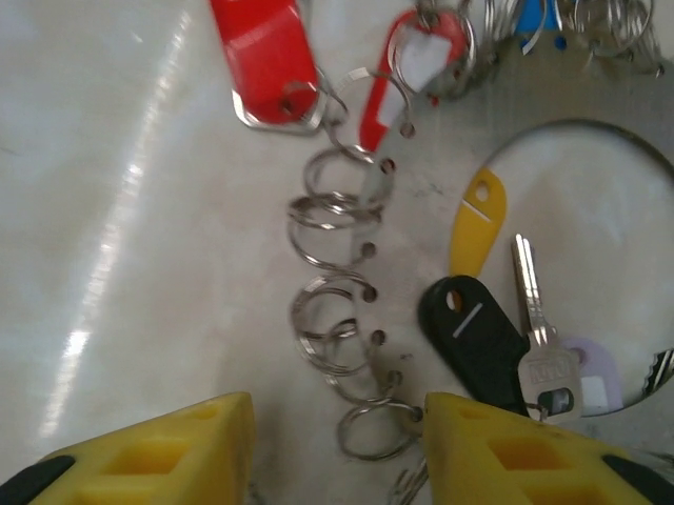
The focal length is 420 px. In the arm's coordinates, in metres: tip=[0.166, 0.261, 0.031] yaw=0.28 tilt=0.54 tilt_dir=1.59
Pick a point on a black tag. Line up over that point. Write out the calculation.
Black tag: pixel (474, 337)
Where the gripper would land: (328, 391)
Gap right in the picture: about 0.039 m
Gap up in the picture: about 0.015 m
Picture right, in the arm's axes = (cos(yaw), sin(yaw)) = (cos(0.28), sin(0.28)) = (0.961, 0.276)
Picture up, in the arm's axes = (-sin(yaw), cos(yaw)) = (-0.276, 0.961)
Move = gap right * picture right + gap up * picture up = 0.039 * (0.961, 0.276) + 0.015 * (-0.276, 0.961) = (0.033, 0.025) m
New position = tip + move = (0.166, 0.261) + (0.033, 0.025) = (0.199, 0.286) m
Length of the move = sqrt(0.033^2 + 0.025^2) = 0.041 m
Lined up before moving (within 0.02 m)? 0.041 >= 0.02, so no
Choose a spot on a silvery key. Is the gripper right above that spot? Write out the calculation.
Silvery key: pixel (536, 305)
Where the gripper would land: (328, 391)
Gap right in the picture: about 0.062 m
Gap up in the picture: about 0.023 m
Picture right, in the arm's axes = (cos(yaw), sin(yaw)) = (cos(0.28), sin(0.28)) = (0.961, 0.276)
Picture up, in the arm's axes = (-sin(yaw), cos(yaw)) = (-0.276, 0.961)
Move = gap right * picture right + gap up * picture up = 0.062 * (0.961, 0.276) + 0.023 * (-0.276, 0.961) = (0.053, 0.039) m
New position = tip + move = (0.166, 0.261) + (0.053, 0.039) = (0.219, 0.300) m
Length of the move = sqrt(0.053^2 + 0.039^2) = 0.066 m
Lined up (within 0.02 m)? 0.066 >= 0.02, so no
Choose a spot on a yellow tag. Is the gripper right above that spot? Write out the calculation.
Yellow tag: pixel (476, 221)
Where the gripper would land: (328, 391)
Gap right in the picture: about 0.043 m
Gap up in the picture: about 0.047 m
Picture right, in the arm's axes = (cos(yaw), sin(yaw)) = (cos(0.28), sin(0.28)) = (0.961, 0.276)
Picture up, in the arm's axes = (-sin(yaw), cos(yaw)) = (-0.276, 0.961)
Move = gap right * picture right + gap up * picture up = 0.043 * (0.961, 0.276) + 0.047 * (-0.276, 0.961) = (0.028, 0.057) m
New position = tip + move = (0.166, 0.261) + (0.028, 0.057) = (0.194, 0.318) m
Length of the move = sqrt(0.028^2 + 0.057^2) = 0.064 m
Lined up (within 0.02 m)? 0.064 >= 0.02, so no
